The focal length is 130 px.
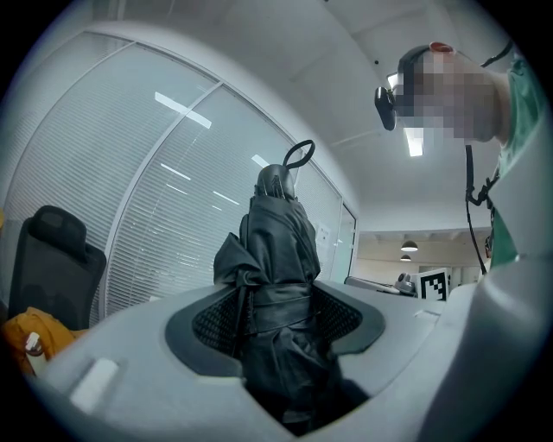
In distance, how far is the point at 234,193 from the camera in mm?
889

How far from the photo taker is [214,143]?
0.798 metres

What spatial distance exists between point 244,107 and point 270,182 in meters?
1.337

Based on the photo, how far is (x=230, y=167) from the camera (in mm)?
872

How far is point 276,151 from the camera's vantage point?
1.173 m

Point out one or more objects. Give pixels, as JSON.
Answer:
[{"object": "folded umbrella", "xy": [277, 251]}]

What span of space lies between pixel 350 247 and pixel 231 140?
265.5 cm

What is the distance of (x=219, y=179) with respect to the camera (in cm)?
82.3

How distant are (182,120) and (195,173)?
406mm

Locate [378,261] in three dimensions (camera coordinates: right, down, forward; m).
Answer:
(4.784, 1.969, 4.978)

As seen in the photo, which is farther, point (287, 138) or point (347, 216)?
point (347, 216)

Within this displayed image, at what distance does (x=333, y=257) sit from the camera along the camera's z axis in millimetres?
1818

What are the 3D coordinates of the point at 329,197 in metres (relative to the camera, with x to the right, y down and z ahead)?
(0.783, -0.317, 1.805)

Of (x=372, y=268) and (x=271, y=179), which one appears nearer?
(x=271, y=179)

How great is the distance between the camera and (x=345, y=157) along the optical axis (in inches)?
89.70

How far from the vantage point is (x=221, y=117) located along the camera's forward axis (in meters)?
0.825

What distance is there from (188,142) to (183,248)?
2.193ft

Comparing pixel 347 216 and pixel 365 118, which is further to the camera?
pixel 347 216
